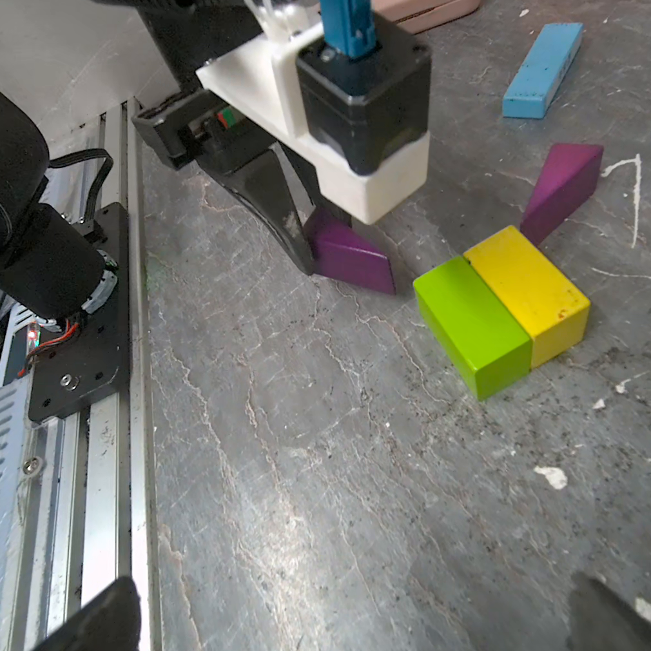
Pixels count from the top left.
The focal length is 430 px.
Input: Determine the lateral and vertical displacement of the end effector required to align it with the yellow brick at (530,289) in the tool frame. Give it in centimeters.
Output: right: 7.6 centimeters; up: 2.1 centimeters
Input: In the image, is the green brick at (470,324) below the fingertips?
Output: no
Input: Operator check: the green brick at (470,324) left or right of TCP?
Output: right
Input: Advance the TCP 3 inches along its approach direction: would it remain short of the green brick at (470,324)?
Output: yes
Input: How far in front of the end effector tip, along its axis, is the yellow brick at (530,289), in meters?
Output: 0.129 meters
